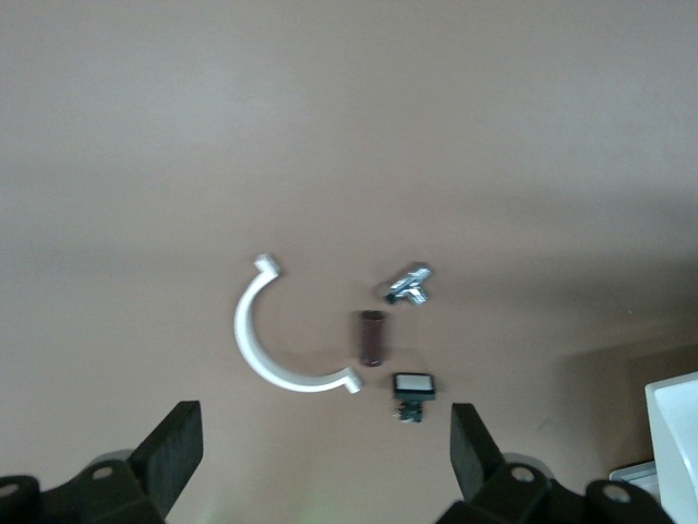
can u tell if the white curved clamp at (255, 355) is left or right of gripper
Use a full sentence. Horizontally, the white curved clamp at (255, 355) is offset from the gripper to the left.
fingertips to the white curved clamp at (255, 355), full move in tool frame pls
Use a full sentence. In gripper coordinates, the offset from the fingertips to the white curved clamp at (255, 355) is 10.8 cm left, 7.6 cm down and 34.5 cm forward.
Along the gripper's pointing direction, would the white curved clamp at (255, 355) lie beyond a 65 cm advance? No
